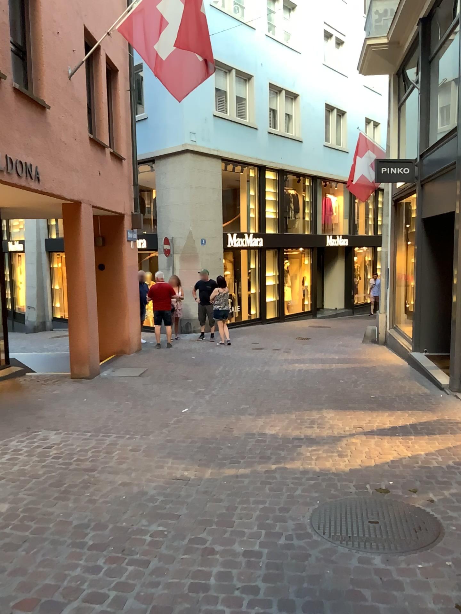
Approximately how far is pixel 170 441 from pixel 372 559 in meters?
2.30

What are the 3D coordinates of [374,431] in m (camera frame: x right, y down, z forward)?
(1.30, 1.18, 4.61)

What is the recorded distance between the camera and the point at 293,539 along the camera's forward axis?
8.78ft

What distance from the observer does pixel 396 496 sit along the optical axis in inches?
126

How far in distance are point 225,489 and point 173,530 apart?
2.14 feet

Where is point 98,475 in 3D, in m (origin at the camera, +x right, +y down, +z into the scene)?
(-0.91, 1.22, 3.58)

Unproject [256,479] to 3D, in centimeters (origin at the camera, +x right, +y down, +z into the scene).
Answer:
(19, 124, 354)

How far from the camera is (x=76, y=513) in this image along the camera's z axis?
296 centimetres

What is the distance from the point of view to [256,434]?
183 inches

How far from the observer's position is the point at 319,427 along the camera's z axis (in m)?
4.82

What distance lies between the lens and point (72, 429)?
4.69 metres

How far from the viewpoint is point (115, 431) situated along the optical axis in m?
4.66

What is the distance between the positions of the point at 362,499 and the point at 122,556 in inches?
59.5

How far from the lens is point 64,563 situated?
7.97ft

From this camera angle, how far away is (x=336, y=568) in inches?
93.7
